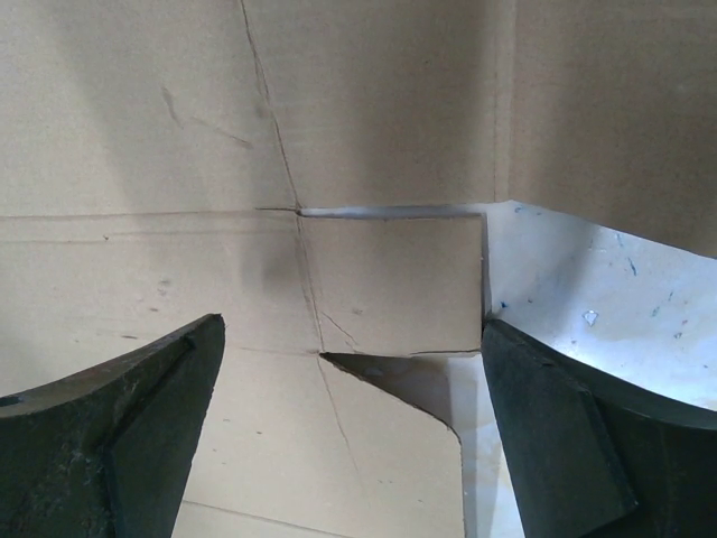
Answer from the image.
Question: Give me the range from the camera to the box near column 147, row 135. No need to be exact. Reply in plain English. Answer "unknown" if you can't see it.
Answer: The camera is separated from the box near column 147, row 135 by 14 centimetres.

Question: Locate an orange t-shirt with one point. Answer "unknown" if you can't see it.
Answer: unknown

